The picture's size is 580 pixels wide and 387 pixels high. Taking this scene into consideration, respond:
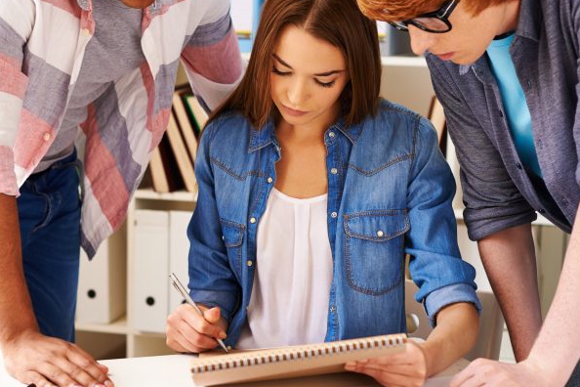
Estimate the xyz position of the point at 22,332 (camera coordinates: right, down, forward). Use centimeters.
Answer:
(-36, 19, 131)

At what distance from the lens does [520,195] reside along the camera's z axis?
4.93ft

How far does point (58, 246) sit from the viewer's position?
1.79 meters

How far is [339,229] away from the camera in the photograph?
5.07 feet

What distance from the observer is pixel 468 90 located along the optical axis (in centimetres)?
144

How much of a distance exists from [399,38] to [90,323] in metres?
1.25

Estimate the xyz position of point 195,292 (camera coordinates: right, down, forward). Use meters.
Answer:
(-0.15, 0.16, 1.56)

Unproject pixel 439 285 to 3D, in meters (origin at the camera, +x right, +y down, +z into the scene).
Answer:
(0.22, 0.13, 1.45)

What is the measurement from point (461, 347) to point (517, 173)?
0.26 meters

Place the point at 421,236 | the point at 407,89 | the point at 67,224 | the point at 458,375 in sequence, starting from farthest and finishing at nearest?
1. the point at 407,89
2. the point at 67,224
3. the point at 421,236
4. the point at 458,375

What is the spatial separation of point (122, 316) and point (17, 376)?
181 cm

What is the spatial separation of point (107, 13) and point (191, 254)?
0.41m

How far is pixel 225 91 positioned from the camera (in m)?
1.82

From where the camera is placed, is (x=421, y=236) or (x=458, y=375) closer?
(x=458, y=375)

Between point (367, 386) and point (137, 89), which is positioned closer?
point (367, 386)

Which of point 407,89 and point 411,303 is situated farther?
point 407,89

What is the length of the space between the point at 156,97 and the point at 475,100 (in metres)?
0.55

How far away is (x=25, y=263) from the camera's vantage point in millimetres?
1768

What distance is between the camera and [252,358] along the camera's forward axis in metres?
1.11

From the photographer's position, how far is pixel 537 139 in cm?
134

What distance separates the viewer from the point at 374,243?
1.53 metres

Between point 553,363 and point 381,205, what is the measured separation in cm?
40

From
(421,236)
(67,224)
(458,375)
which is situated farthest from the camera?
(67,224)
